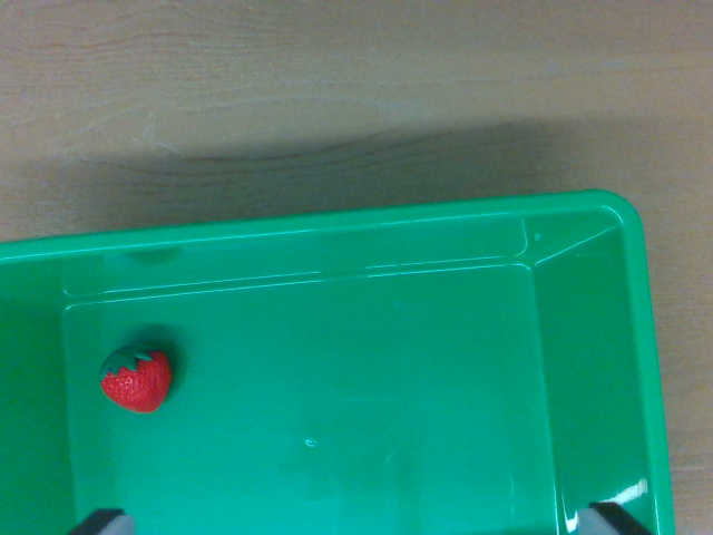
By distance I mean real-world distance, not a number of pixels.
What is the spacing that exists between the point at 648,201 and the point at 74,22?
0.441 metres

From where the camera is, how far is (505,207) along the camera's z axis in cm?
37.1

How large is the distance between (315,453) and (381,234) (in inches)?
7.39

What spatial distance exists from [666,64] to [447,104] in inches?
6.40

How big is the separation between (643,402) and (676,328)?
151mm

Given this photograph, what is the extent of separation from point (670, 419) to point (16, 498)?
448 mm

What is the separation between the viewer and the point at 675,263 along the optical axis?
0.498 m

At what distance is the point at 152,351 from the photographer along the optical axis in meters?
0.471

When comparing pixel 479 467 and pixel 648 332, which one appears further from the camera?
pixel 479 467

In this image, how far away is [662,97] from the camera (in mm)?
503

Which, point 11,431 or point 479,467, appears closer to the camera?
point 11,431

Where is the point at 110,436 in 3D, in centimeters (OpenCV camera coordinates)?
(-18.0, 11.6, 49.5)

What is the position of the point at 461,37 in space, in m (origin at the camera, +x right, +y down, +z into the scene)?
(0.074, -0.175, 0.505)

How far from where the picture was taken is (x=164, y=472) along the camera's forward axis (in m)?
0.493

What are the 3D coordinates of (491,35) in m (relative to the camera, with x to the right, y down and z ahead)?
(0.096, -0.177, 0.505)

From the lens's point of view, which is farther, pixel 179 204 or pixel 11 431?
pixel 179 204

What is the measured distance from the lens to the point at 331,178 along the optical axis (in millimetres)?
504

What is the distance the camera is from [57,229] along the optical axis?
50.5 centimetres

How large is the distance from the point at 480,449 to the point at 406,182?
0.662 feet

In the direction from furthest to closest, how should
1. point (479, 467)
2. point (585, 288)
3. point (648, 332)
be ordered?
point (479, 467)
point (585, 288)
point (648, 332)

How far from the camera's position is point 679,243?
0.499m

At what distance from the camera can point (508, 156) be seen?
503 millimetres

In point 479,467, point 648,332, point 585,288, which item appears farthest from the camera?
point 479,467
